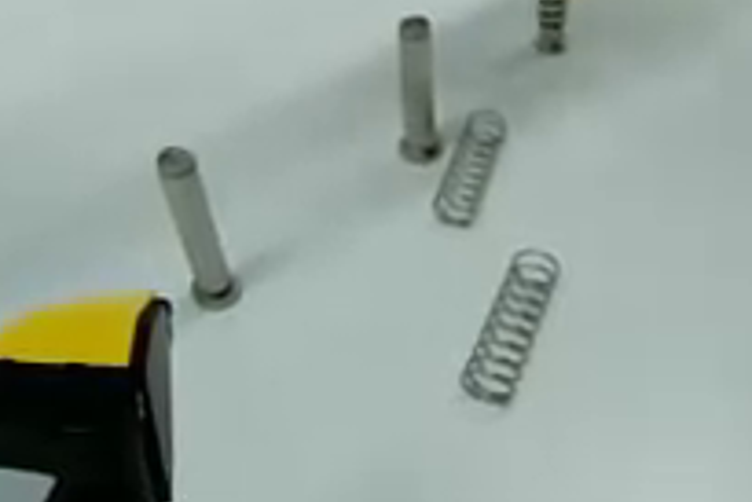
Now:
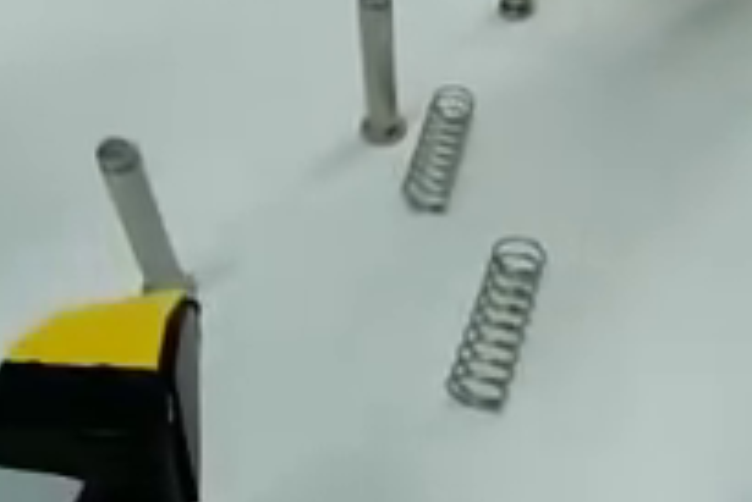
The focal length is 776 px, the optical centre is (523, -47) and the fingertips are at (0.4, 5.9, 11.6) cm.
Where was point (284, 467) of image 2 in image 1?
[308, 463]
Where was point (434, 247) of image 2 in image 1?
[459, 258]
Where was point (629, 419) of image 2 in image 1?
[630, 420]
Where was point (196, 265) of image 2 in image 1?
[241, 267]
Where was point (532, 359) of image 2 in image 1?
[541, 361]
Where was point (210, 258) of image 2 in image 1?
[254, 261]
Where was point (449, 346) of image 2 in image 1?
[464, 347]
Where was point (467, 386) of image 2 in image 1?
[478, 381]
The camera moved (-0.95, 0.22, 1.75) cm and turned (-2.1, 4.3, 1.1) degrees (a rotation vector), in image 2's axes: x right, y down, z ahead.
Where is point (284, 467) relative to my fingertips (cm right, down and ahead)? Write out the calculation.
Match in image 1: (308, 463)
Lens distortion: too large to triangulate
Estimated depth ≈ 15.1 cm
Right of the camera ≈ -5.8 cm
Down from the camera ≈ 12.4 cm
Offset = (right, down, depth) - fingertips = (-5.8, 12.4, 15.1) - (0.4, 5.9, 11.6) = (-6.2, 6.5, 3.5) cm
Between the fingers? no
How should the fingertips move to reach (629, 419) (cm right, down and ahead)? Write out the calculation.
Match in image 1: (630, 420)
Lens distortion: large, but it mostly cancels out here
Corrected for the turn = (630, 420) rotated by (2.1, -4.3, -1.1) degrees = (578, 377)
Disparity in x = 578 - 629 = -51 px
Pixels from centre = 578 - 523 = 55 px
Depth = (focal length · move right - pixels from centre · move ahead) / disparity = (776 · (-0.95) - 55 · 1.75) / (-51) = (-737.2 - 96.25) / (-51) = -833.45 / (-51) = 16.3 cm
Right of the camera ≈ 2.6 cm
Down from the camera ≈ 11.3 cm
Offset = (right, down, depth) - fingertips = (2.6, 11.3, 16.3) - (0.4, 5.9, 11.6) = (2.2, 5.4, 4.7) cm
Between the fingers? no
